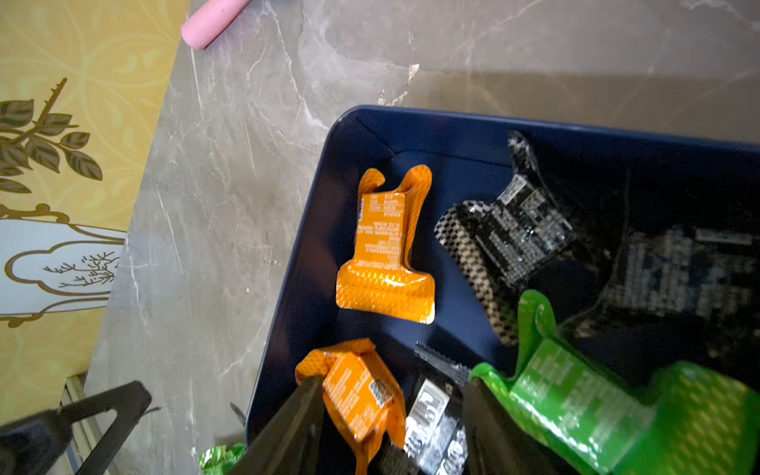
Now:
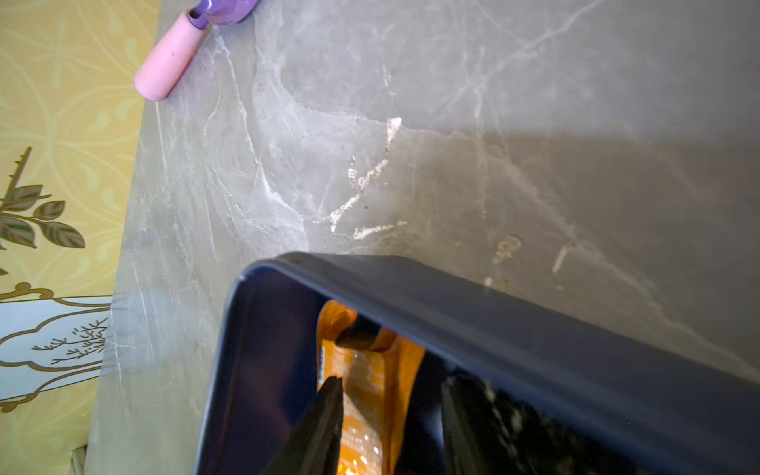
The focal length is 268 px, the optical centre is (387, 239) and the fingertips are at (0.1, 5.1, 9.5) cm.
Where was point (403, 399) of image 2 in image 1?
[413, 224]
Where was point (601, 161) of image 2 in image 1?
[531, 86]
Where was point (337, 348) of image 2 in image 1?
[373, 196]
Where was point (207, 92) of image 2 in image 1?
[252, 44]
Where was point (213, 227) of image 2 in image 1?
[254, 151]
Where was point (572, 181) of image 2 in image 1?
[517, 97]
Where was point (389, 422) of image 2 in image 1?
[405, 233]
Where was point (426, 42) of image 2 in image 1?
[438, 17]
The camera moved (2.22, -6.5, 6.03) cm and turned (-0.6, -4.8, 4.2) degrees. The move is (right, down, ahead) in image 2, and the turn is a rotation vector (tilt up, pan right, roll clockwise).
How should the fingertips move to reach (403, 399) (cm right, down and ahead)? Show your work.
In image 1: (413, 224)
Lens distortion: small
Corrected for the turn = (413, 224) rotated by (0.6, 4.8, -4.2) degrees = (435, 218)
Disparity in y = 218 - 399 = -181 px
Pixels from centre = 218 - 239 = -21 px
Depth = (focal length · move down - pixels from centre · move ahead) / disparity = (268 · (-6.5) - (-21) · 6.03) / (-181) = (-1742 - (-126.63)) / (-181) = -1615.37 / (-181) = 8.9 cm
Right of the camera ≈ 0.5 cm
Down from the camera ≈ 5.0 cm
From the fingertips = (right, down, depth) - fingertips = (0.5, 5.0, 8.9) - (0.1, 5.1, 9.5) = (0.4, -0.1, -0.6) cm
Between the fingers? yes
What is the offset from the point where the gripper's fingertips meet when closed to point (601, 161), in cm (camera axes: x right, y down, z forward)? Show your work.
In image 1: (531, 86)
Lens distortion: small, but non-square pixels can throw off triangulation
Estimated depth ≈ 8.1 cm
Right of the camera ≈ 6.5 cm
Down from the camera ≈ -2.2 cm
From the fingertips = (right, down, depth) - fingertips = (6.5, -2.2, 8.1) - (0.1, 5.1, 9.5) = (6.4, -7.3, -1.4) cm
Between the fingers? no
